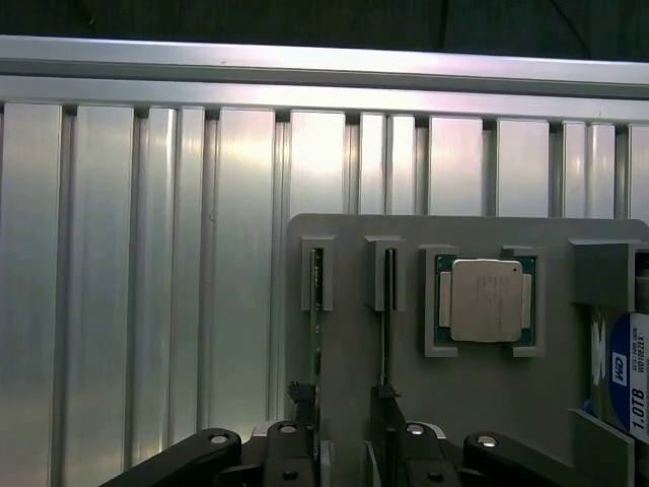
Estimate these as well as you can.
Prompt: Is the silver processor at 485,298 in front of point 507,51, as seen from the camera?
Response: yes

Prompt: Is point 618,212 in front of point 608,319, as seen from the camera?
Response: no

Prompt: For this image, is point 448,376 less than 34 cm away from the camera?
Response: yes

